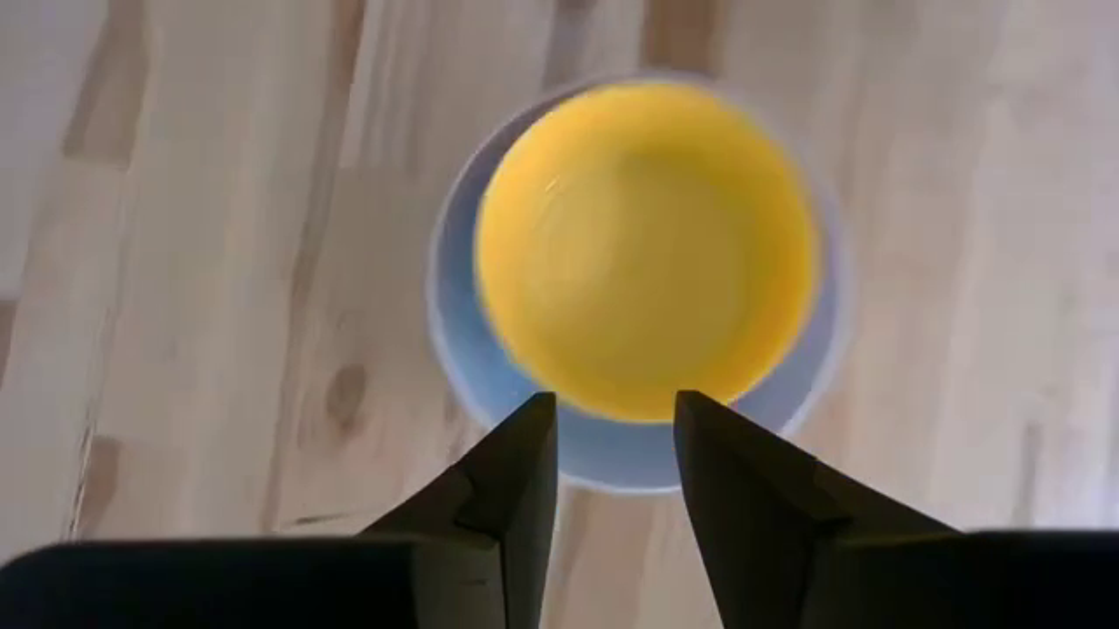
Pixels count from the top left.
Please estimate how far the yellow bowl located at (647,247) lies from the blue bowl located at (616,455).
[A] 27.0 centimetres [B] 4.7 centimetres [C] 15.0 centimetres [D] 8.4 centimetres
[D]

Hey, how wide's the yellow bowl located at (647,247)?
[A] 24.6 centimetres [B] 11.7 centimetres [C] 51.7 centimetres
[B]

